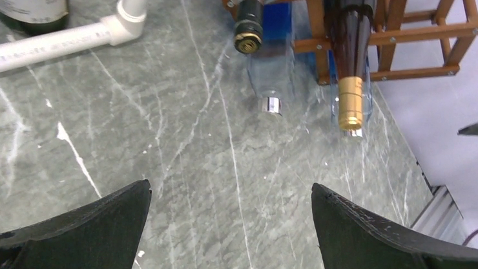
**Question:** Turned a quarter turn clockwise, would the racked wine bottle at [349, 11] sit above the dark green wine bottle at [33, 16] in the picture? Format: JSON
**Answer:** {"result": "no"}

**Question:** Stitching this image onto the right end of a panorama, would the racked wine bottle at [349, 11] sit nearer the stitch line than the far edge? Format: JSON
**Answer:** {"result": "no"}

